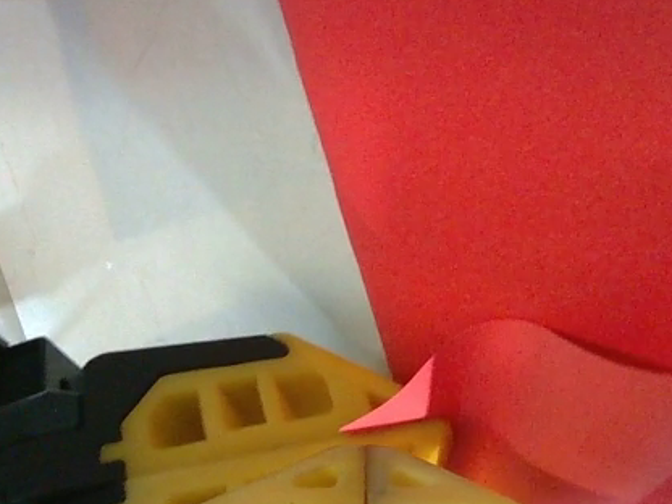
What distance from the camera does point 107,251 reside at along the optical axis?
0.301 m

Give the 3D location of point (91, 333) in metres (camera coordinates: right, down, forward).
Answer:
(-0.150, 0.050, 0.393)

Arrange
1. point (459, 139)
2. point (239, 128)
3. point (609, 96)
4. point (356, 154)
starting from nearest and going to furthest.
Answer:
point (609, 96)
point (459, 139)
point (356, 154)
point (239, 128)

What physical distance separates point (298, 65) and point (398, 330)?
0.061 m

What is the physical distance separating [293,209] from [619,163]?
8.7 cm

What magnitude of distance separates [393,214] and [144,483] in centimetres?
6.7

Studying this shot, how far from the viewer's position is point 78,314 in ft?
1.329

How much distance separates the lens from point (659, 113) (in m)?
0.079

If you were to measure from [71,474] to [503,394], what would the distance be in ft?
0.251

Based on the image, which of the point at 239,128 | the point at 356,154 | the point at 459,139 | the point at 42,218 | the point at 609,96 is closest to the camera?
the point at 609,96

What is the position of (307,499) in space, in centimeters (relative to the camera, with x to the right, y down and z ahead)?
(-0.3, 2.9, 7.4)

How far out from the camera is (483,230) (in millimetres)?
109

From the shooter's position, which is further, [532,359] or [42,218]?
[42,218]

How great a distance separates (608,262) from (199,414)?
3.20 inches

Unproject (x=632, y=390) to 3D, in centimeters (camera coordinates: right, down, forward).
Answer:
(4.4, 2.1, 9.3)

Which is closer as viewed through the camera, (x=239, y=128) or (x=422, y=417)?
(x=422, y=417)

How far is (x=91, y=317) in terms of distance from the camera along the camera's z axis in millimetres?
377

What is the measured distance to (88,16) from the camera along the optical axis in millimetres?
223

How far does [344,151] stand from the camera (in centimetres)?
13.3

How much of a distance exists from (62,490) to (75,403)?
0.016 m

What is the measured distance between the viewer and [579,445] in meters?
0.103

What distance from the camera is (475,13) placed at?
0.096 meters

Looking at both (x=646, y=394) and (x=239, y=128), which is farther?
(x=239, y=128)
